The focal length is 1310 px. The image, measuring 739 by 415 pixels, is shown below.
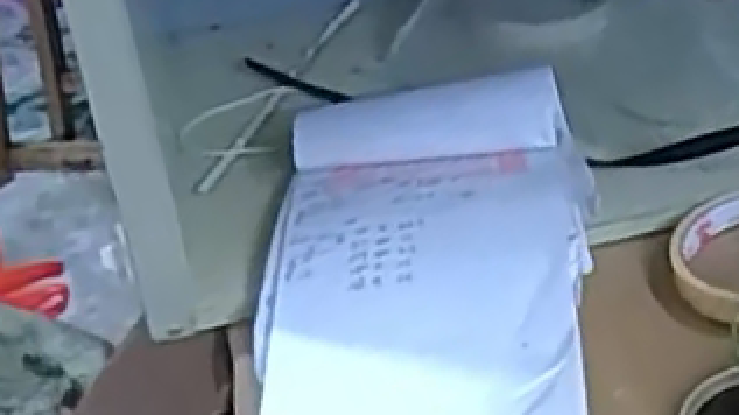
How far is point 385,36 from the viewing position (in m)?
0.81

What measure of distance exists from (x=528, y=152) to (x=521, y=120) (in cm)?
2.0

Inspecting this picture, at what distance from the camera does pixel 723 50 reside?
2.205ft

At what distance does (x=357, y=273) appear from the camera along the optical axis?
23.19 inches

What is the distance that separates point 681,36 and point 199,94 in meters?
0.29

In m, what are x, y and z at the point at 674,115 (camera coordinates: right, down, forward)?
(0.164, -0.049, 0.690)

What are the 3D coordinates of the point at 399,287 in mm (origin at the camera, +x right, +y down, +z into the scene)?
(14, 36, 580)

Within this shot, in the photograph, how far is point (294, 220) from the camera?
624 mm

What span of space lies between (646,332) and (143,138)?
0.24 meters

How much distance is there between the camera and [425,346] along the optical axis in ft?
1.79

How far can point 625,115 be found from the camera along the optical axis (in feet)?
2.33

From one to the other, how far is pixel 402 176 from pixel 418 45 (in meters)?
0.17

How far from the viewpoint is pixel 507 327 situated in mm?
542

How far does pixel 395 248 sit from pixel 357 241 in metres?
0.02

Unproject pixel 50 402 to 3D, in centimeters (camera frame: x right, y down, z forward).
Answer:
(-23.8, 14.6, 101.4)

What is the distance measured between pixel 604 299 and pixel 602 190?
0.09 metres

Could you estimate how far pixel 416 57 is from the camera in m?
0.80

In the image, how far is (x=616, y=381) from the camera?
534 mm
